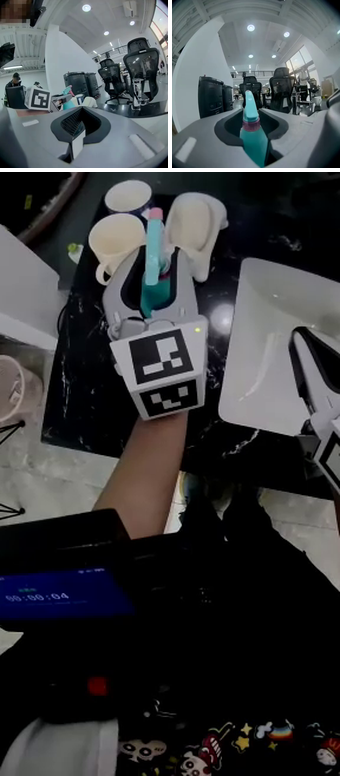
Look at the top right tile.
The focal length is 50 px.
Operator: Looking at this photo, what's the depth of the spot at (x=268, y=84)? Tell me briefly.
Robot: The camera is 6.41 m from the spot at (x=268, y=84).
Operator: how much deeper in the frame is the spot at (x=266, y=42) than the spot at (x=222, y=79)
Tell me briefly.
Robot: The spot at (x=266, y=42) is farther by 1.78 m.
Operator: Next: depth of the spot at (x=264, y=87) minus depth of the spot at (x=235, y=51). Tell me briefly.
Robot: 2.03 m behind.
